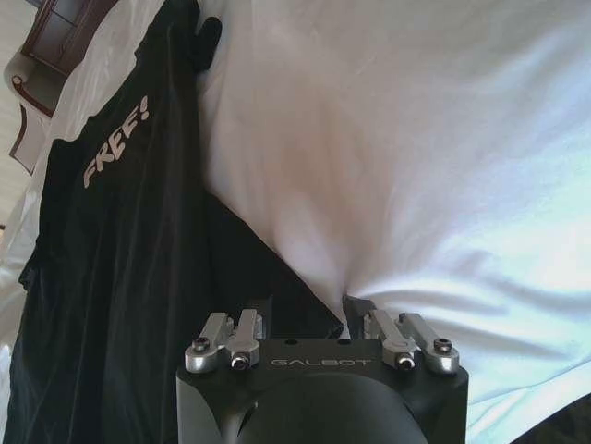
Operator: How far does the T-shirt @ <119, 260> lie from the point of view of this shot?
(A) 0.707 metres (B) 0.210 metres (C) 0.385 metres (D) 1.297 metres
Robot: (C)
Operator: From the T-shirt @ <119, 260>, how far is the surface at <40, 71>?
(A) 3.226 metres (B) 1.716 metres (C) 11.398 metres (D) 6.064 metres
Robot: (A)
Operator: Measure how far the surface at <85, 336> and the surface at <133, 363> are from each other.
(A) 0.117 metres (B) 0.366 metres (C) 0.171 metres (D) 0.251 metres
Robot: (A)
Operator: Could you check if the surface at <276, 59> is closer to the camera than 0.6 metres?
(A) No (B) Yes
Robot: (B)
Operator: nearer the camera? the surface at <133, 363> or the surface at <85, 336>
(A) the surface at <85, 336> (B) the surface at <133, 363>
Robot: (B)
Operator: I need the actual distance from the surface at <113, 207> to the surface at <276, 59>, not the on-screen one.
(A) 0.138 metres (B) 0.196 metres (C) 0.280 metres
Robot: (C)
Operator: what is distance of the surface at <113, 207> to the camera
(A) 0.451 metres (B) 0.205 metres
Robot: (A)
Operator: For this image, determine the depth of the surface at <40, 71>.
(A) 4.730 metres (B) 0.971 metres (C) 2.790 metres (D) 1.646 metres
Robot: (C)
